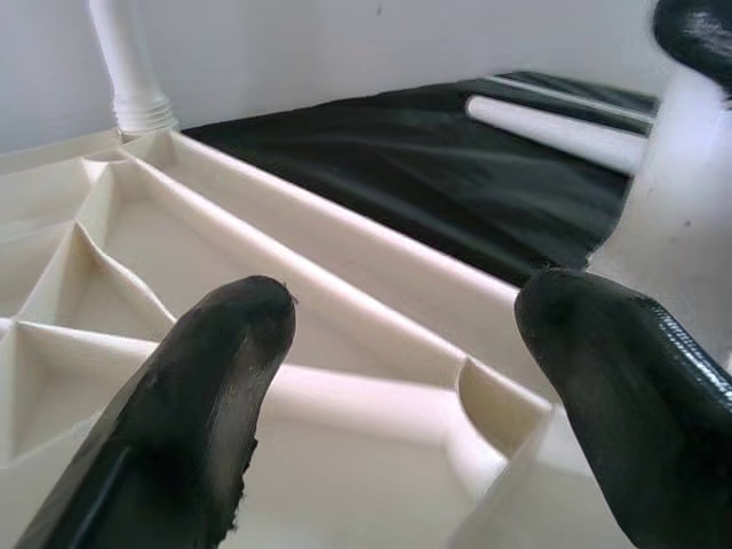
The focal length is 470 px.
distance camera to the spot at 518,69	32.6in.
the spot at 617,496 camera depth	2.7in.
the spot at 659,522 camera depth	2.4in.
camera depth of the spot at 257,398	3.4in.
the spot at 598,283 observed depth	3.3in.
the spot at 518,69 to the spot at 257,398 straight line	35.0in.
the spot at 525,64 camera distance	32.7in.
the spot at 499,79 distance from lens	31.6in.
